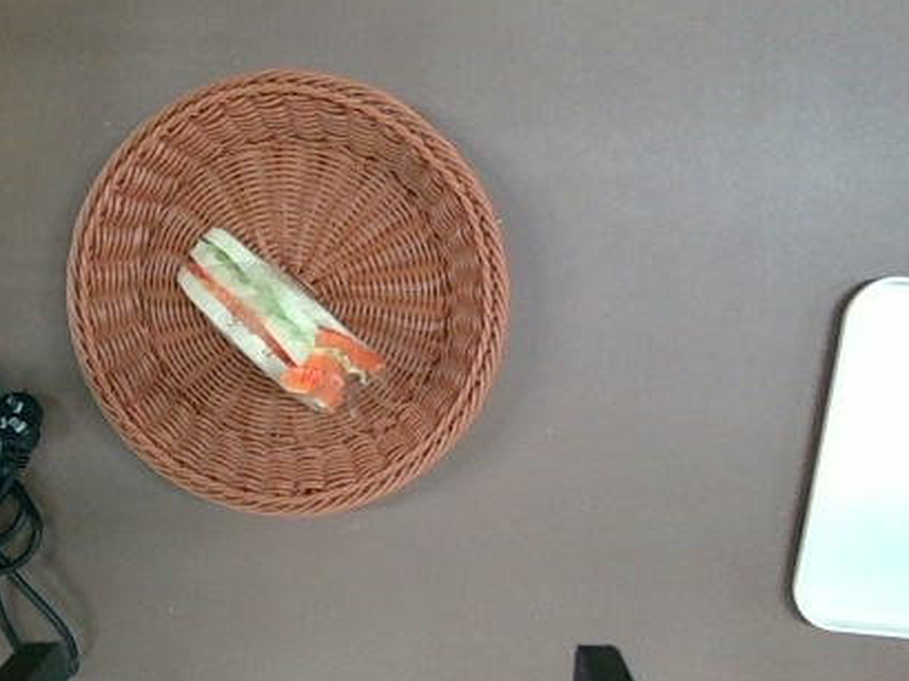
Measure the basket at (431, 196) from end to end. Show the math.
Actual size ~ 29.5 cm
Edges: (288, 69), (288, 515)
Apparent size = 515 - 69 = 446 px
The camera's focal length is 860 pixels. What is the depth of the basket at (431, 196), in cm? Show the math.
Distance from the camera = focal length * actual size / apparent size = 860 * 29.5 / 446 = 56.9 cm
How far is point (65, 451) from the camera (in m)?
0.65
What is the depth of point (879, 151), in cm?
59.2
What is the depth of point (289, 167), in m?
0.59
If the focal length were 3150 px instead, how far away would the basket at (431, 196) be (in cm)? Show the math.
Distance from the camera = focal length * actual size / apparent size = 3150 * 29.5 / 446 = 208.4 cm
